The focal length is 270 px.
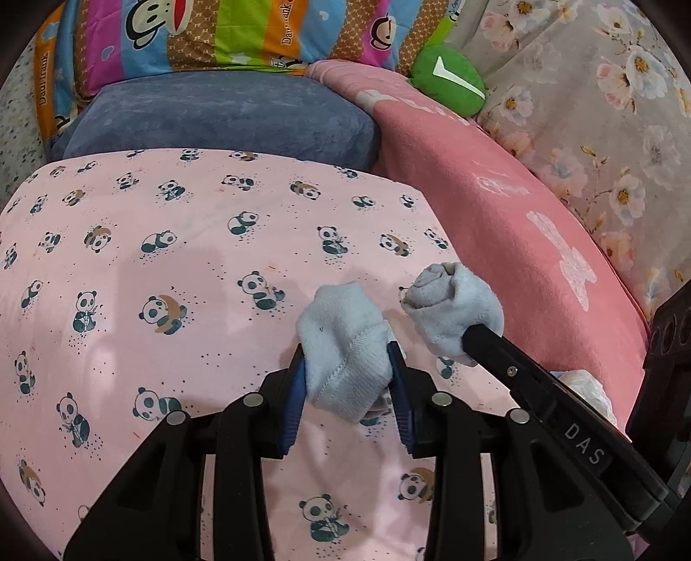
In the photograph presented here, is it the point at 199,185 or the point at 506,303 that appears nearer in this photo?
the point at 199,185

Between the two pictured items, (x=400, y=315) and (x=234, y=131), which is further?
(x=234, y=131)

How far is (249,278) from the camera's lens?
0.20m

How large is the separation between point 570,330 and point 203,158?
1.910 ft

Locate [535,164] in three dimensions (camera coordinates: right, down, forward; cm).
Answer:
(76.6, -47.1, 80.1)

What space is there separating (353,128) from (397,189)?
303mm

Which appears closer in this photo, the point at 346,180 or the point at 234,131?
the point at 346,180

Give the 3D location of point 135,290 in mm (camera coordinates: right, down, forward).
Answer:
(-159, 7, 154)

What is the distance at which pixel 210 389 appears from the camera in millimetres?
141

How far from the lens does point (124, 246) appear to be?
168 millimetres

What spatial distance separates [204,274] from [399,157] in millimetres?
512

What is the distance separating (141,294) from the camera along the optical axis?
0.506ft

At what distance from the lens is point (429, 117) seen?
0.58 metres

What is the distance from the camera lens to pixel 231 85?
49.2cm

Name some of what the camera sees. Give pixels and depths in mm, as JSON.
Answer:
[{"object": "pink panda sheet", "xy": [172, 267], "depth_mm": 177}]

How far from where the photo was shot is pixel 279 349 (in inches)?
6.85

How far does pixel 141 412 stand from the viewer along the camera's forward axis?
113 millimetres

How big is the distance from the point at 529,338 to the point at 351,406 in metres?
0.41
